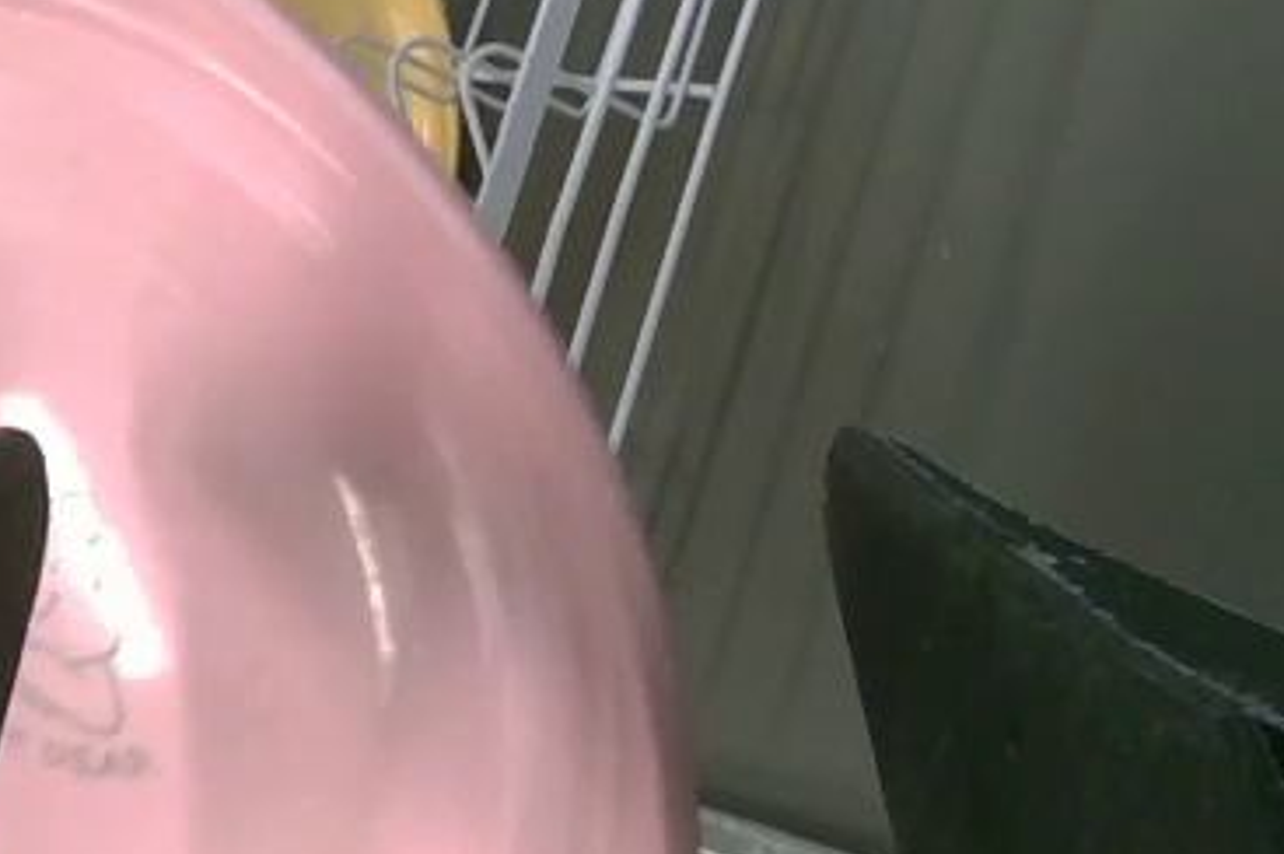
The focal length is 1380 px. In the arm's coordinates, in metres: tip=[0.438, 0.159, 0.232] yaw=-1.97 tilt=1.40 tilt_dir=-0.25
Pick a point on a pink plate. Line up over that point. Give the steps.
Pink plate: at (341, 820)
Going straight down, the gripper lands at: (434, 456)
Gap right in the picture ≈ -0.029 m
Gap up in the picture ≈ -0.034 m
Picture right, in the arm's axes = (cos(yaw), sin(yaw)) = (cos(-1.97), sin(-1.97)) = (-0.389, -0.921)
Picture up, in the arm's axes = (-sin(yaw), cos(yaw)) = (0.921, -0.389)
Move = gap right × picture right + gap up × picture up = -0.029 × (-0.389, -0.921) + (-0.034) × (0.921, -0.389) = (-0.020, 0.040) m
Goal = tip + move = (0.438, 0.159) + (-0.020, 0.040) = (0.418, 0.199) m
Length of the move = √((-0.020)² + 0.040²) = 0.045 m
Already lined up (within 0.02 m)? 0.045 ≥ 0.02, so no
